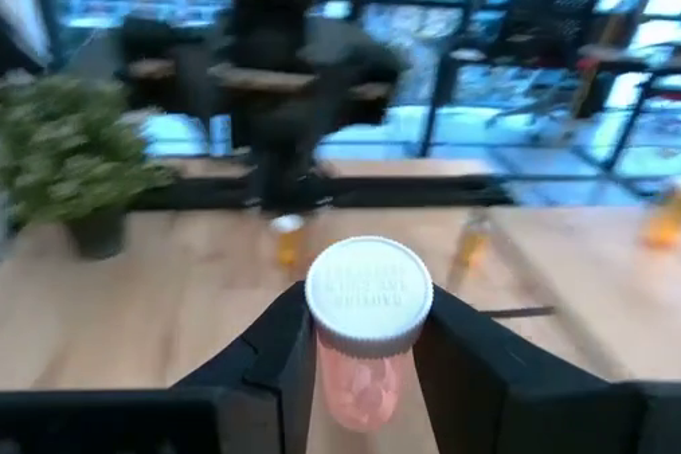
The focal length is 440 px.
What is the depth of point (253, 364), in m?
0.065
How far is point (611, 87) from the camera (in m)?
3.278
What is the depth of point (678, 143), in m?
3.475
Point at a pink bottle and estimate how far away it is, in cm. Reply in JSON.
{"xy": [368, 285], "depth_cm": 8.6}
